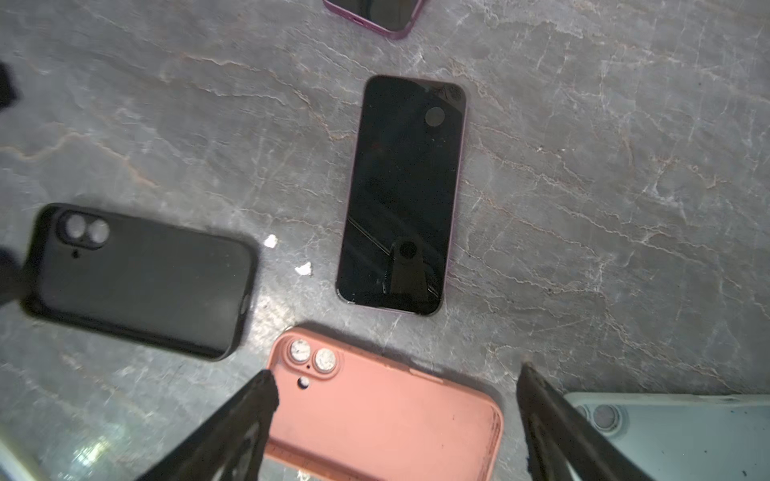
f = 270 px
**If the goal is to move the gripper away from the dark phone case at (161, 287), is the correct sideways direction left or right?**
Right

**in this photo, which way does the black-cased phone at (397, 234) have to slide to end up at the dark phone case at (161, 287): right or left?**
Left

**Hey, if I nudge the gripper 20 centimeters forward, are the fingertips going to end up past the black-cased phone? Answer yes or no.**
Yes

